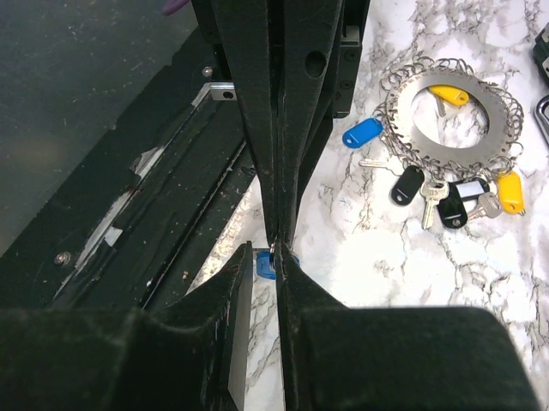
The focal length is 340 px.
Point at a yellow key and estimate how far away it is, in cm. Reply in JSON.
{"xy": [509, 186], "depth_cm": 33.1}
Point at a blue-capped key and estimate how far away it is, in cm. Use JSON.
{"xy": [366, 130], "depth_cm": 35.2}
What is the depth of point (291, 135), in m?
0.137
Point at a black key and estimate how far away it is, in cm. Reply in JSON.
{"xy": [407, 187], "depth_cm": 32.4}
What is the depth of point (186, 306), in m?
0.082
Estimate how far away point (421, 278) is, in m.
0.292
